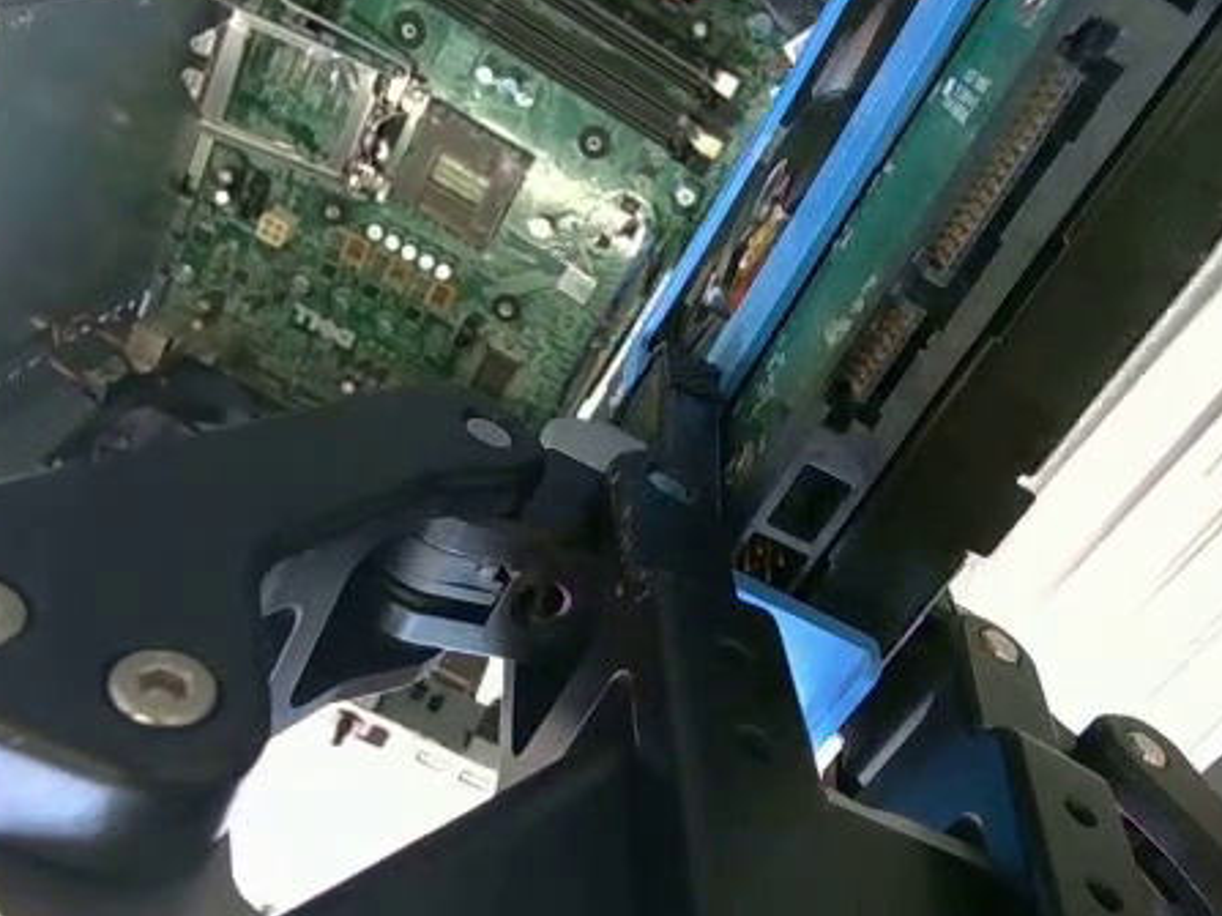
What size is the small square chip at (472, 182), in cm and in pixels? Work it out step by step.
True size ~ 4.1 cm
Endpoints: (411, 146), (510, 204)
Size in pixels = sqrt((510 - 411)**2 + (204 - 146)**2) = 115 px
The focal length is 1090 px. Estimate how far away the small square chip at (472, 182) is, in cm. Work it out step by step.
Depth = focal length * true size / size in pixels = 1090 * 4.1 / 115 = 38.9 cm
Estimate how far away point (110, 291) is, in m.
0.411
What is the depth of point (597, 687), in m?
0.101
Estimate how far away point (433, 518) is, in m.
0.105
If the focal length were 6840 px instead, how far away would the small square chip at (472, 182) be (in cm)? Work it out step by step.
Depth = focal length * true size / size in pixels = 6840 * 4.1 / 115 = 243.9 cm
